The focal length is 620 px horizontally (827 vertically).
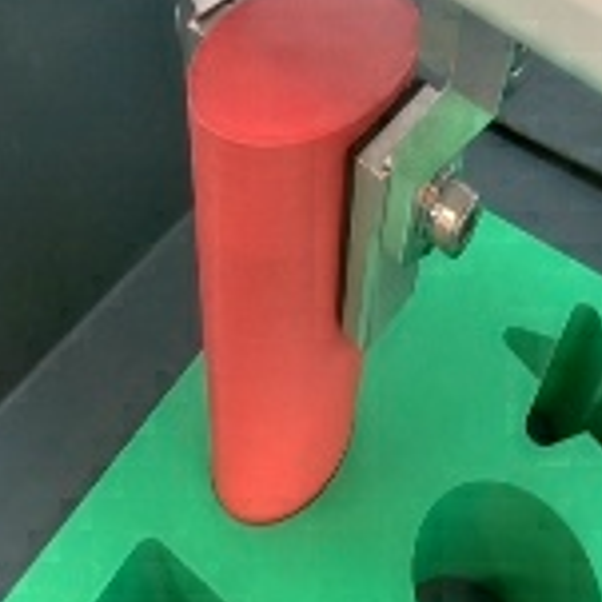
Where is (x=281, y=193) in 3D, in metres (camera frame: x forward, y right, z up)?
(0.108, -0.004, 0.014)

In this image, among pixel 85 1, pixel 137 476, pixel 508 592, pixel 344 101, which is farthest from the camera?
pixel 85 1

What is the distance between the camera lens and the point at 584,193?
350mm

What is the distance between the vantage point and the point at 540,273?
0.232 metres

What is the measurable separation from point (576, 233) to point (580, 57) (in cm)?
27.5

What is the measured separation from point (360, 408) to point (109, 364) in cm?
13.0

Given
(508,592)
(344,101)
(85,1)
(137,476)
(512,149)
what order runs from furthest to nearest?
(512,149), (85,1), (508,592), (137,476), (344,101)

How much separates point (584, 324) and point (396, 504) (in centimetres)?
10.2

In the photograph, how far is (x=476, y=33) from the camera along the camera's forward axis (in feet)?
0.335

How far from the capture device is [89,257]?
0.915ft

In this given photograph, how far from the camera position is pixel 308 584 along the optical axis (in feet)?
0.514

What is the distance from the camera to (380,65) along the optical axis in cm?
11.3

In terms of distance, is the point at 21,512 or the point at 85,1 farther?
the point at 85,1

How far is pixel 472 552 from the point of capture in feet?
0.658

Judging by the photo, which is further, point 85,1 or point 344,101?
point 85,1

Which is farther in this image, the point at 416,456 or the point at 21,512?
the point at 21,512

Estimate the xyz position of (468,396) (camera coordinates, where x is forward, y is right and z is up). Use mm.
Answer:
(194, 52, -23)

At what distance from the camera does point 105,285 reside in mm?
289

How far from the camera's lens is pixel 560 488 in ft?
0.585

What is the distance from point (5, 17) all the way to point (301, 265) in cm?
17.4

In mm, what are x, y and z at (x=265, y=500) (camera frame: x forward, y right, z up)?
(159, -9, -39)

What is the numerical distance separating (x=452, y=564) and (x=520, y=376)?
5.3 cm

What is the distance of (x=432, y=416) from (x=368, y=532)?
38 millimetres
